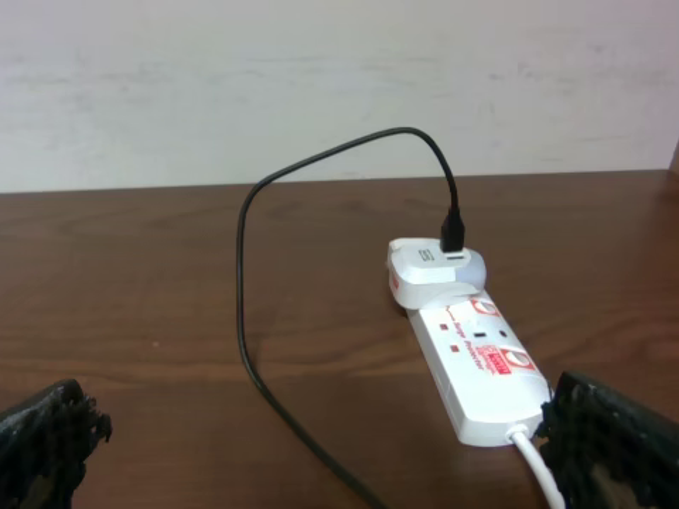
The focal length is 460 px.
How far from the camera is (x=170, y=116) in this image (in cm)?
55.5

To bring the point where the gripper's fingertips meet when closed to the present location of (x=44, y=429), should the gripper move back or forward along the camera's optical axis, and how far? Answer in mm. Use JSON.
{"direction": "back", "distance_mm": 22}

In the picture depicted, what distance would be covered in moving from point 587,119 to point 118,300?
61.7 centimetres

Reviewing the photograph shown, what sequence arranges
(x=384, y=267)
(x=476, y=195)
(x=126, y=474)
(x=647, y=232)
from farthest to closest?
1. (x=476, y=195)
2. (x=647, y=232)
3. (x=384, y=267)
4. (x=126, y=474)

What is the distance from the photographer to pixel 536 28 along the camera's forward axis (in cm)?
56.1

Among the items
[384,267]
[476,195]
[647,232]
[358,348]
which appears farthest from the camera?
[476,195]

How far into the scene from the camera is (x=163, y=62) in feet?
1.714

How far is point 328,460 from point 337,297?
0.507 feet

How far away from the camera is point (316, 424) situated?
11.09 inches

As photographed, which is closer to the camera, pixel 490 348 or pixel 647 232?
pixel 490 348

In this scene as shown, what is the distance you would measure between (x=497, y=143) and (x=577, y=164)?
0.422ft

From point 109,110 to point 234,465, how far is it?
1.528 ft

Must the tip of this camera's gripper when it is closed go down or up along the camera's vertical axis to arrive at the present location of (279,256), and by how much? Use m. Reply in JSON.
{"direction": "up", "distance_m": 0.032}

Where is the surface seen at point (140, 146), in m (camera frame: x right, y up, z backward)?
(-0.254, 0.138, -0.568)

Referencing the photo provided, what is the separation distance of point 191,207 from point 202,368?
27.5cm

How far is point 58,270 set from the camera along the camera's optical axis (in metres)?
0.423

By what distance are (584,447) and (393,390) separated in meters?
0.229

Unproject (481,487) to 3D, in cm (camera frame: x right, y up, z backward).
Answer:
(7.6, -12.5, -25.0)

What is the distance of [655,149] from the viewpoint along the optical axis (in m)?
0.666

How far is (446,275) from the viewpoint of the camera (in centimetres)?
34.0

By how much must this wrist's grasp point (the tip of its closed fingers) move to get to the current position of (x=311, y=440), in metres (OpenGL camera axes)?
(-0.010, -0.076, -0.176)

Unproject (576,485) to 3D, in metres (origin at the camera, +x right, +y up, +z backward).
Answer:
(0.043, -0.042, -0.087)

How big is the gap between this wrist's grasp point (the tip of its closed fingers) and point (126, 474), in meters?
0.212

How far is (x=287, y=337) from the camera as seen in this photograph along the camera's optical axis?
0.350m

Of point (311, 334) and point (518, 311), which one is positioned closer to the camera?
point (311, 334)

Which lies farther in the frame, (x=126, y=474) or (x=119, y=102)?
(x=119, y=102)

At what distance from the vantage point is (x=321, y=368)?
322 mm
